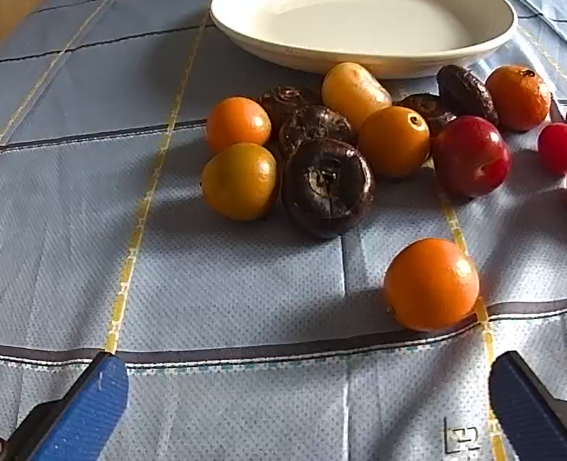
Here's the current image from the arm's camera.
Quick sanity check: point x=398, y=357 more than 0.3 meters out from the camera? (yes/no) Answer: no
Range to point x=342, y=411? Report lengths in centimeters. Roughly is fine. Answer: 15
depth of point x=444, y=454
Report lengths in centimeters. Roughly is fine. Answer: 13
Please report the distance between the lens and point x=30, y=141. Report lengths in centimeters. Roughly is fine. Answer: 30
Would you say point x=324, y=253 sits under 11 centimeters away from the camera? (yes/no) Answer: no
